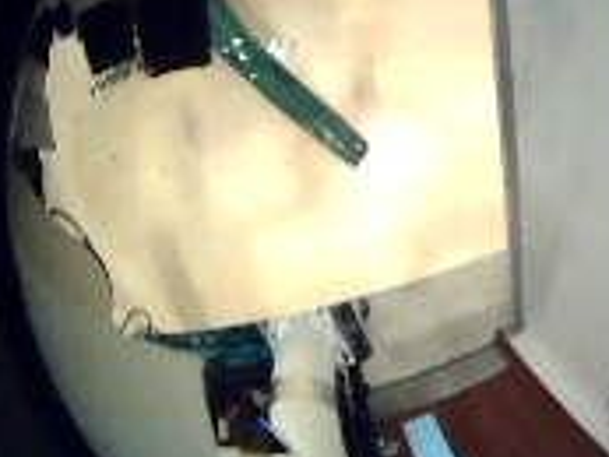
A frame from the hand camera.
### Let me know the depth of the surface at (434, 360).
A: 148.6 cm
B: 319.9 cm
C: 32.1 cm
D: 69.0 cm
A

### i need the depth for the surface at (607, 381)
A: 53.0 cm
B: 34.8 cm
A

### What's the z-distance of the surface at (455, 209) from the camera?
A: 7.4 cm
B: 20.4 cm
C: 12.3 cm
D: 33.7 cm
D

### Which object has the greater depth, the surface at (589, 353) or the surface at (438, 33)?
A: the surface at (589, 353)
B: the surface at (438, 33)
A

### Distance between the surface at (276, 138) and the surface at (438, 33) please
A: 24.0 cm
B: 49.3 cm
A

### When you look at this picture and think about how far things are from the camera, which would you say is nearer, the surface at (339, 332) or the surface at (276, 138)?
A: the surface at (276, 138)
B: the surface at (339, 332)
A

